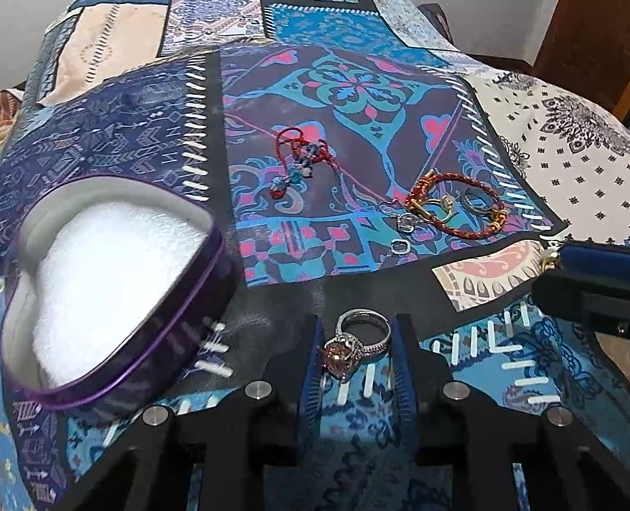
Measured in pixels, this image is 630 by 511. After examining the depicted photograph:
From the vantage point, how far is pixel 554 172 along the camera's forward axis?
206 mm

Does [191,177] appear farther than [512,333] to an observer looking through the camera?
Yes

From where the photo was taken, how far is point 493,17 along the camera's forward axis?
4.483ft

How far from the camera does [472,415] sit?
6.3 cm

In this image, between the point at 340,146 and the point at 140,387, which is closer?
the point at 140,387

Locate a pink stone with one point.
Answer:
(340, 360)

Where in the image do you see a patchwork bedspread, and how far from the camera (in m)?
[347, 92], 0.210 m

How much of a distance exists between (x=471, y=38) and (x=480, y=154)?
1.851m

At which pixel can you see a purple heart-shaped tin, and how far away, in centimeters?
(106, 282), 11.4 centimeters

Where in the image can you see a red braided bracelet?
(456, 210)

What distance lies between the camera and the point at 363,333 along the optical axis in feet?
0.443

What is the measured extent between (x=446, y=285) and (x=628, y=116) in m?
1.202

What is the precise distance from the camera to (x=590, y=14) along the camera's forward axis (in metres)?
1.029

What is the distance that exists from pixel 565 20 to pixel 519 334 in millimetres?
2162

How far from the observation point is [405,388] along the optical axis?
0.269 ft

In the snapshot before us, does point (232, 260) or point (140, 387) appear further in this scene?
point (232, 260)

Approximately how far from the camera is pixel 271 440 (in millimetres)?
67

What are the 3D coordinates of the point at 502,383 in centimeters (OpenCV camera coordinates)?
(7.4, 5.3, 11.6)

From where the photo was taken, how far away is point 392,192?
0.625 feet

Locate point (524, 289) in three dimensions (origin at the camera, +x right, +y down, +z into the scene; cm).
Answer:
(10.3, 1.8, 14.7)

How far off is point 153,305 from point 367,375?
0.081m
